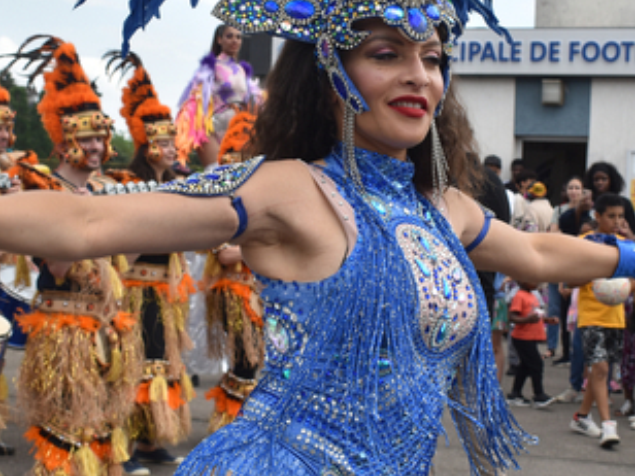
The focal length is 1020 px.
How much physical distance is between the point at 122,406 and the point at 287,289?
3.32m

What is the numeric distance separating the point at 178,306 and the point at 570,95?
37.7 ft

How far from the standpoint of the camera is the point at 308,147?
7.89 feet

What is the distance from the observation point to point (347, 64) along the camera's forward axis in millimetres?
2292

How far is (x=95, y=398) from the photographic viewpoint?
5.00 metres

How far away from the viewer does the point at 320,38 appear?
2.29m

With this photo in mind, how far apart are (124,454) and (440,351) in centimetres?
338

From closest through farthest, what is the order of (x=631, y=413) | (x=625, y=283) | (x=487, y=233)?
(x=487, y=233)
(x=625, y=283)
(x=631, y=413)

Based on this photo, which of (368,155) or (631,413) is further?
(631,413)

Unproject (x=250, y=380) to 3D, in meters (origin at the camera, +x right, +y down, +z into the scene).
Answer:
(-0.44, 0.93, 6.71)

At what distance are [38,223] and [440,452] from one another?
5928 mm

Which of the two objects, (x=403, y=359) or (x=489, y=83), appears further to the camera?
(x=489, y=83)

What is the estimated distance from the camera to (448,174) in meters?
2.73

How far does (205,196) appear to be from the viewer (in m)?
2.04

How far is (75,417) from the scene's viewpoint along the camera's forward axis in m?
4.92

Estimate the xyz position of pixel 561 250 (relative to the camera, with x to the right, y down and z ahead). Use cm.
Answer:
(65, 3, 269)

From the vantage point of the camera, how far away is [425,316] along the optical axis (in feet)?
7.03

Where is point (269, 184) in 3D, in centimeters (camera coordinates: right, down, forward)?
(-10, -11, 214)

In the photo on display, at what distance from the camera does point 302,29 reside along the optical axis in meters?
2.29

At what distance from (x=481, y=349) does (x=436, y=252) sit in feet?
0.88

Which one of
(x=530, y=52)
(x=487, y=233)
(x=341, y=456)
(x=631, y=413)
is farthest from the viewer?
(x=530, y=52)

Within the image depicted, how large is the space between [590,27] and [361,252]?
51.2ft
